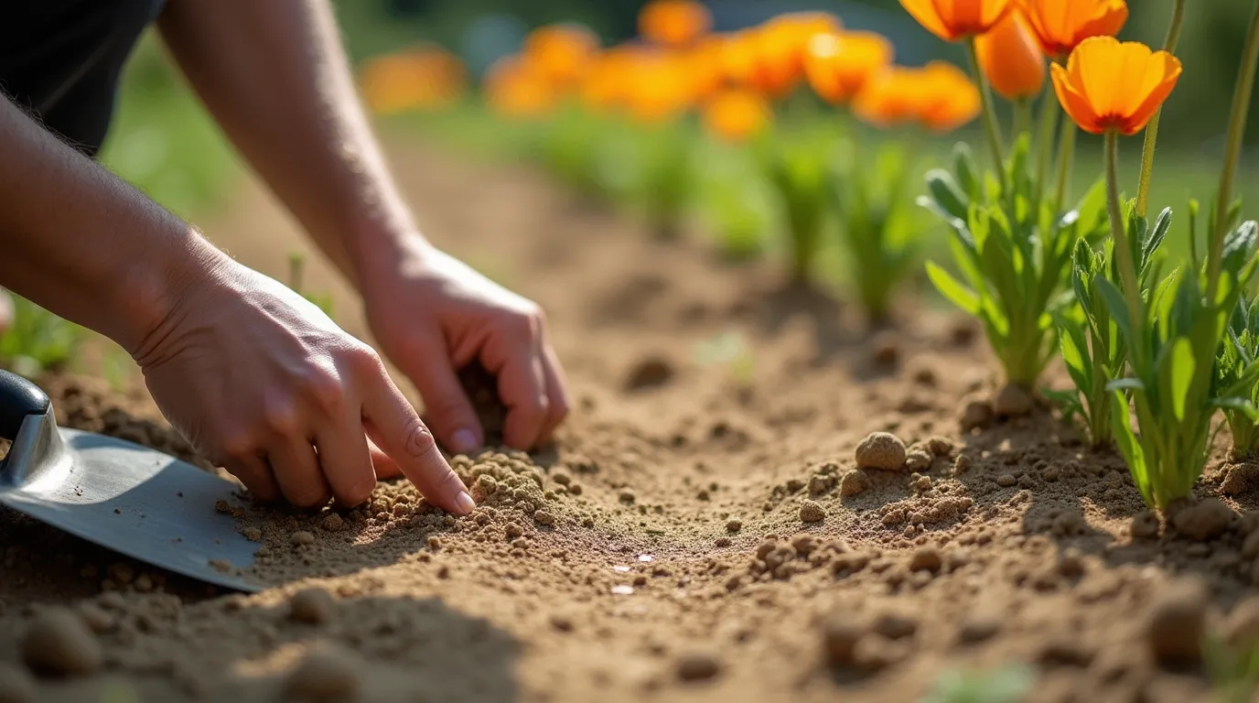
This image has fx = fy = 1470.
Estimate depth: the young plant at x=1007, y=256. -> In this image, the depth of the young plant at x=1007, y=256 is roughly 27.8 in.
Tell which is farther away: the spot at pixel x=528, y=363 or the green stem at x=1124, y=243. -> Measured from the camera, the farther of the spot at pixel x=528, y=363 and the green stem at x=1124, y=243 is the spot at pixel x=528, y=363.
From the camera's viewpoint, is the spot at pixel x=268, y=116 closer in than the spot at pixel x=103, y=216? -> No.
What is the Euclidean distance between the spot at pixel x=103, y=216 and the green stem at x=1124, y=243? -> The direct distance between the spot at pixel x=103, y=216 and the green stem at x=1124, y=243 works out to 15.9 in.
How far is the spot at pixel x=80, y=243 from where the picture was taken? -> In this image, the depth of the spot at pixel x=80, y=243 is roughly 23.2 in.
